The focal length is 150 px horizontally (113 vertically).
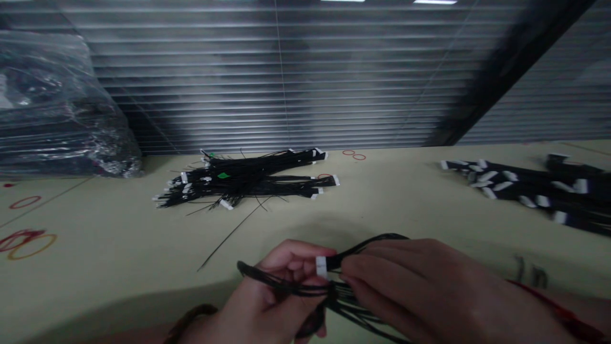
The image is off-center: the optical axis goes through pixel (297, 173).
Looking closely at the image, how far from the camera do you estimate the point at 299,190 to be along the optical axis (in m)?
0.313

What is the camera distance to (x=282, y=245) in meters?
0.138

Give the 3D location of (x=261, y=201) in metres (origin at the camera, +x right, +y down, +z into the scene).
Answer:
(-0.068, 0.069, 0.283)

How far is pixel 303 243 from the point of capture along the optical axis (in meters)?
0.136

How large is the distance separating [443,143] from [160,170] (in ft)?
2.741

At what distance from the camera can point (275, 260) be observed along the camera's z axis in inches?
5.02

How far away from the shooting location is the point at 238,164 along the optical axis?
38.4 cm

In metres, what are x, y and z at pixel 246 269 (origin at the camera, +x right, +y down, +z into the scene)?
(-0.042, 0.106, 0.126)

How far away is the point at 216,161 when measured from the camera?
1.366 feet

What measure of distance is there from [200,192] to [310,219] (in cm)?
21.9

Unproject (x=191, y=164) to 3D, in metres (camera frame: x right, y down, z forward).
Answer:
(-0.302, -0.035, 0.430)

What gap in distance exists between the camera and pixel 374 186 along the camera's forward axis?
12.85 inches

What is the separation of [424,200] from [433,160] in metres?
0.230

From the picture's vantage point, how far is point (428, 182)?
33.9 centimetres

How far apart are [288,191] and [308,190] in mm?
42

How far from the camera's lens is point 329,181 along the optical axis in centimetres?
33.1
